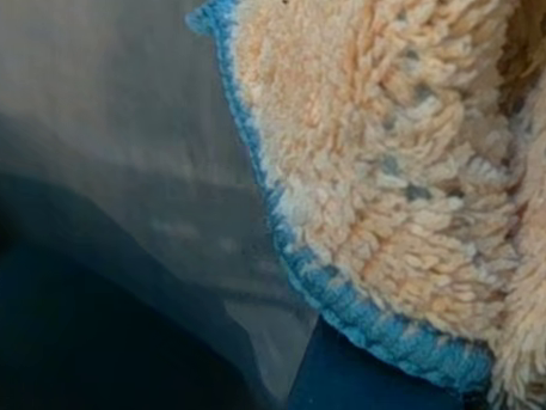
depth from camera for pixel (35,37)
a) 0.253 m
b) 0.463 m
b)
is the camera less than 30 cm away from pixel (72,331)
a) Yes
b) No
b)
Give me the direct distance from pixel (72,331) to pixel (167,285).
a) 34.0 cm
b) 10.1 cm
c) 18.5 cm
b)
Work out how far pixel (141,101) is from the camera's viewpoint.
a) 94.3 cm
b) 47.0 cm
b)
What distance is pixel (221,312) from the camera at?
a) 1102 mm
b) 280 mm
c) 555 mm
c)
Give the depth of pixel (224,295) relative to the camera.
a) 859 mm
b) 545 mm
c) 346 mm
b)
